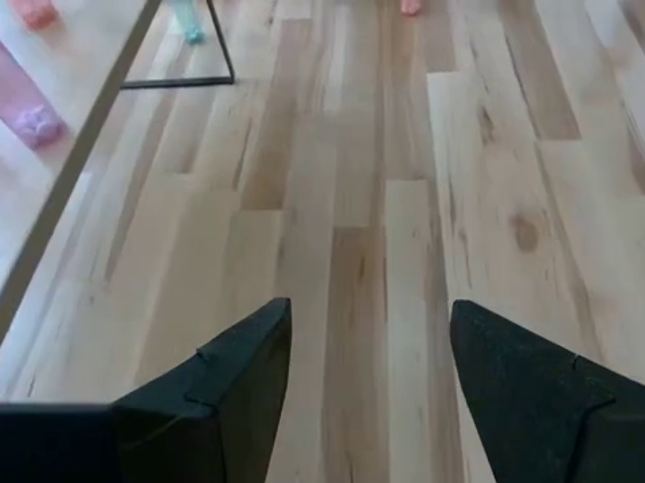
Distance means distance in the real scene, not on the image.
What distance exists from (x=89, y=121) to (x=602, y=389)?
26.2 cm

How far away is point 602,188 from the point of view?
1.147 ft

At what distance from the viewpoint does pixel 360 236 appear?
354 mm

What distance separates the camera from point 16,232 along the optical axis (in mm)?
203

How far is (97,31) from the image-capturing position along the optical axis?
28.5cm

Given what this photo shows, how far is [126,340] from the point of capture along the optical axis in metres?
0.330

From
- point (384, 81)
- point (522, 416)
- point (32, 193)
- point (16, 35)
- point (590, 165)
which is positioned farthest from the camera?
point (384, 81)

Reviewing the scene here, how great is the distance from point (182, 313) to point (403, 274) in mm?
173

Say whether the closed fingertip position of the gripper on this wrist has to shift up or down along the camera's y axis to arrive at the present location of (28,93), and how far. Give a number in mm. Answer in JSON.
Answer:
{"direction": "up", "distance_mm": 94}

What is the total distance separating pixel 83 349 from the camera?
331 millimetres

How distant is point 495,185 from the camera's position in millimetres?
365

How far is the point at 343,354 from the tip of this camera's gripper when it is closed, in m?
0.205

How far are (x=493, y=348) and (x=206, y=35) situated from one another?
55.1 cm

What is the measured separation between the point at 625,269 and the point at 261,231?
0.283 meters

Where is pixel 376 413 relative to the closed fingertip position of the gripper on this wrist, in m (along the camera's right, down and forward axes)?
(0.021, 0.093, 0.173)

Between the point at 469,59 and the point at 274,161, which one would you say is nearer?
the point at 274,161

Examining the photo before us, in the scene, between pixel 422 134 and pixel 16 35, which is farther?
pixel 422 134

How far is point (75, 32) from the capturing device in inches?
11.29

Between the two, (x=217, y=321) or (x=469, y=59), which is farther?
(x=469, y=59)

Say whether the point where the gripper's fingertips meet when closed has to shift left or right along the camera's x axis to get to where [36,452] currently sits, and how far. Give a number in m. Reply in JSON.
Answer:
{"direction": "left", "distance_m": 0.038}

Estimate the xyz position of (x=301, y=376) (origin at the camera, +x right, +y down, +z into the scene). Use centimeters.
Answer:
(-1.4, 9.4, 30.1)

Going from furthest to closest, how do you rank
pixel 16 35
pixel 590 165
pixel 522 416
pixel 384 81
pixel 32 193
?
pixel 384 81 > pixel 590 165 > pixel 16 35 > pixel 32 193 > pixel 522 416

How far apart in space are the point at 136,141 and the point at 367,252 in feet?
0.877

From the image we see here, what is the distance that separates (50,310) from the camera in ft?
1.153

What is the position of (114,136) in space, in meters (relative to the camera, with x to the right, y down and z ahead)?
(-0.212, -0.108, 0.453)

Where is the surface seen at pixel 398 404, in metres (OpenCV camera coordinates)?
(0.050, 0.107, 0.283)

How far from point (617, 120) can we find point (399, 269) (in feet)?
0.838
